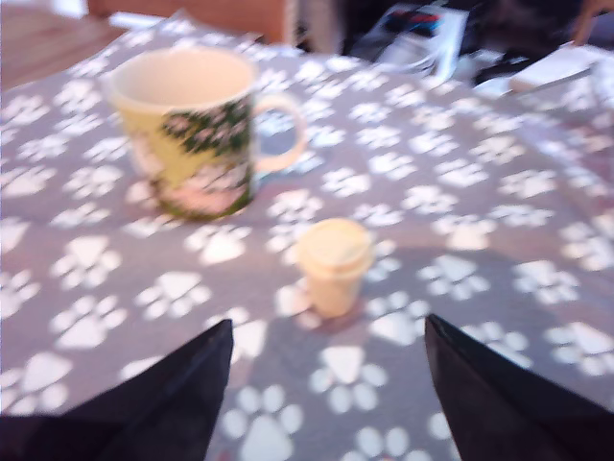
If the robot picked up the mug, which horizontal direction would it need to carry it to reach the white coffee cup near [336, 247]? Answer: right
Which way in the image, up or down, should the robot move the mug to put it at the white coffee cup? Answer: down
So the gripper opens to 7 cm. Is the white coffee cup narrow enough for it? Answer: Yes
